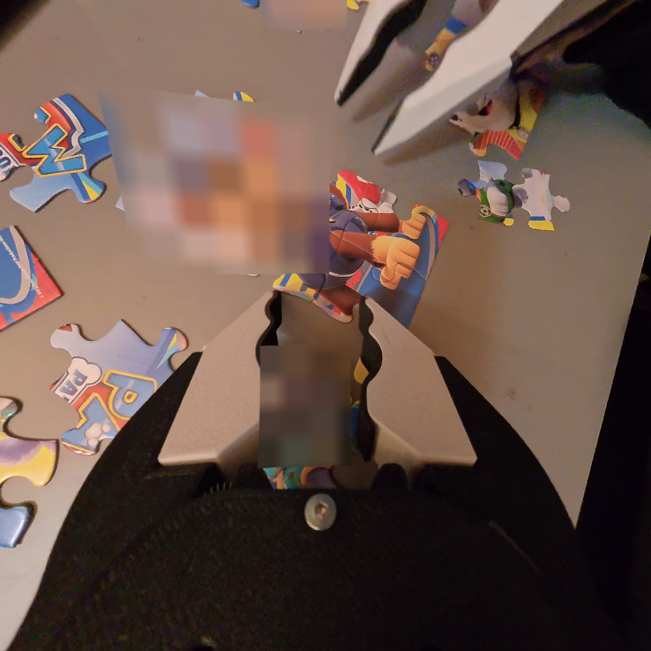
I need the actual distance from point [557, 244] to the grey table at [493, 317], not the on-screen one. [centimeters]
Approximately 7.7 cm.
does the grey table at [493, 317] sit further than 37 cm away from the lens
No.
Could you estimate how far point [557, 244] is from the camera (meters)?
Approximately 0.190 m.
